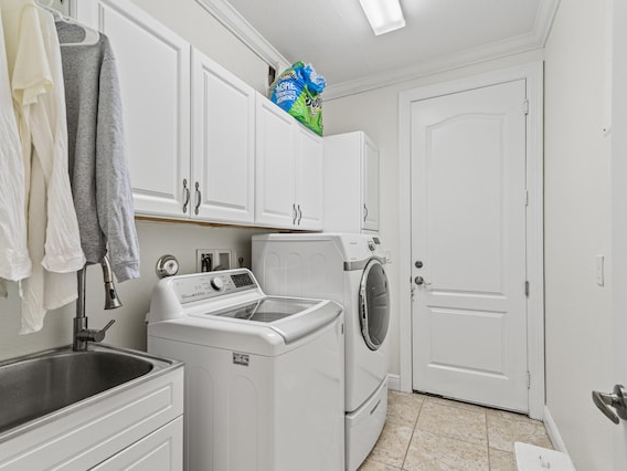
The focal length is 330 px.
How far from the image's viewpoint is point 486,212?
251cm

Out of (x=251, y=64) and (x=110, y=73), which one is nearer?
(x=110, y=73)

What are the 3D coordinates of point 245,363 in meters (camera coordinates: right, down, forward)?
(-0.25, 0.47, 1.21)

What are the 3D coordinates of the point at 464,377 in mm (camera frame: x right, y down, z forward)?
(1147, 1082, 2558)

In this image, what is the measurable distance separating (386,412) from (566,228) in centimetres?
167

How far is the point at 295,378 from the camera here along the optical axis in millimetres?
1284

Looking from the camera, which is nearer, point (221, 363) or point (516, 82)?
point (221, 363)

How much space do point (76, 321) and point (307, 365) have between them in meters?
0.89

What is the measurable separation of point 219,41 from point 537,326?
2837 mm

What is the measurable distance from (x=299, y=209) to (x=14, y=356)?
1.59m

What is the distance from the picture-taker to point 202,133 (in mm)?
1487

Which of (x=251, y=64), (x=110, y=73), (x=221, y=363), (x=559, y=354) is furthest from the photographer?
(x=251, y=64)

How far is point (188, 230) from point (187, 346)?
0.71 metres

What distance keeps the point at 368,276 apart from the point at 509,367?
4.46 feet

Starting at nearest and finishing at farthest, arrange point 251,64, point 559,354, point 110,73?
point 110,73
point 559,354
point 251,64

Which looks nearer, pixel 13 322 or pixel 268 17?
pixel 13 322

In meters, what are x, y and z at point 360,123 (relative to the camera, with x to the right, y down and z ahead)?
(0.42, -1.01, 3.01)

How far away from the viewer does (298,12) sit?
6.78ft

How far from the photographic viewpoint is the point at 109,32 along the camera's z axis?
1.14m

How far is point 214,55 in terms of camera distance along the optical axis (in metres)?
2.01

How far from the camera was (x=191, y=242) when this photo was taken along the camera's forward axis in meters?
1.84

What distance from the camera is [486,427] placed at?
2.24 meters

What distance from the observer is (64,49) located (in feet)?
3.44
